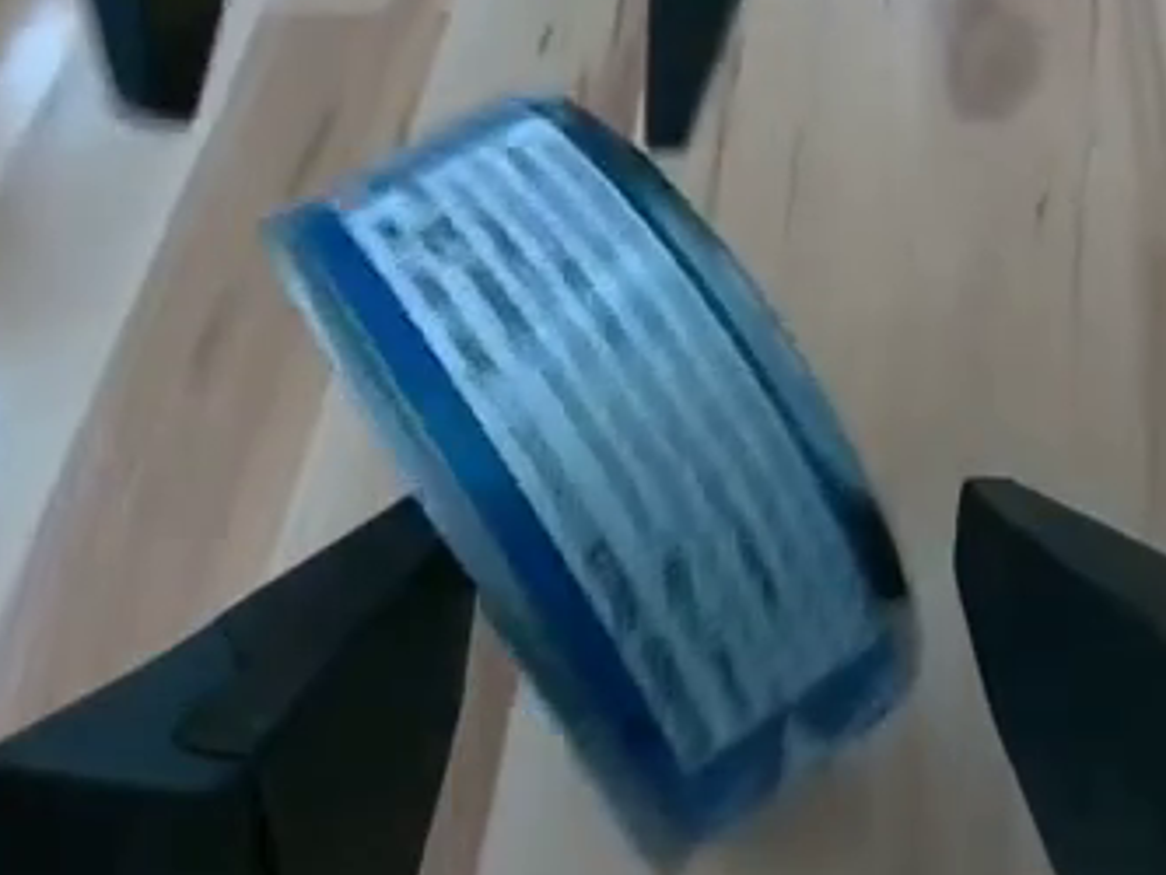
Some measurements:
Can you estimate how wide the tin actually is?
0.033 meters
What distance is the tin from the camera at?
0.090 meters
Need to know how long the tin is before moving on.
0.066 meters
